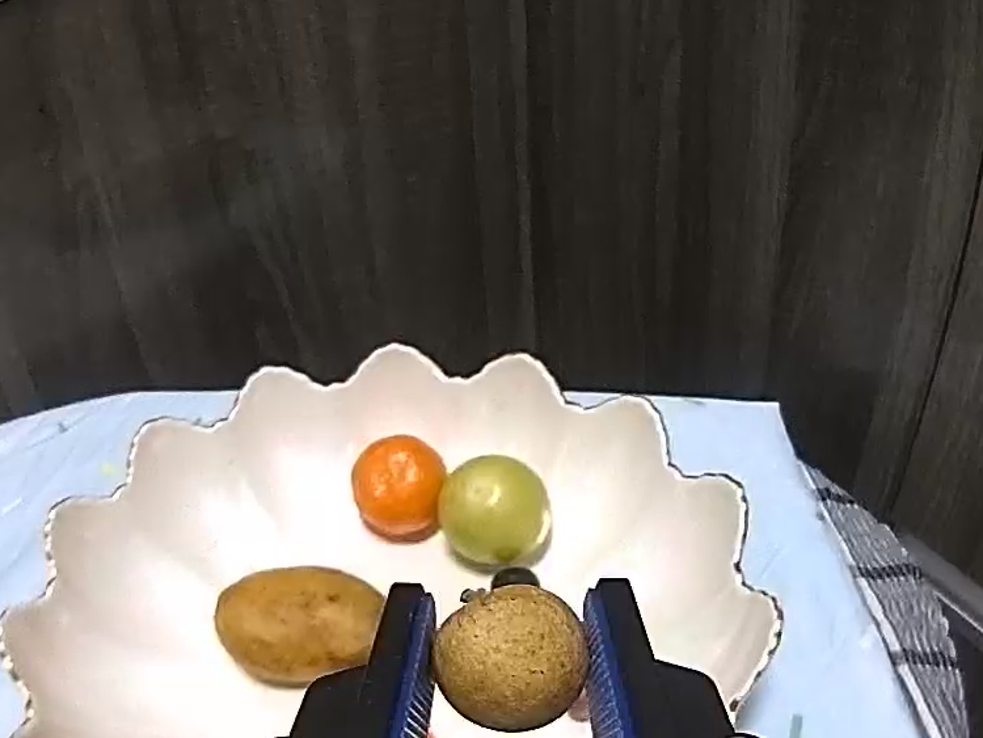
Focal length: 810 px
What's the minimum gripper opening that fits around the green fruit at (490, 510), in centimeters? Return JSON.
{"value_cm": 4.7}
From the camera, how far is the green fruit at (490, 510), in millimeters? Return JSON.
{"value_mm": 334}
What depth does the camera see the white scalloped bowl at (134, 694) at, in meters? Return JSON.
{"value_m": 0.290}
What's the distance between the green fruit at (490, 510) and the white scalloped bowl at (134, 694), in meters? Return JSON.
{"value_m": 0.170}
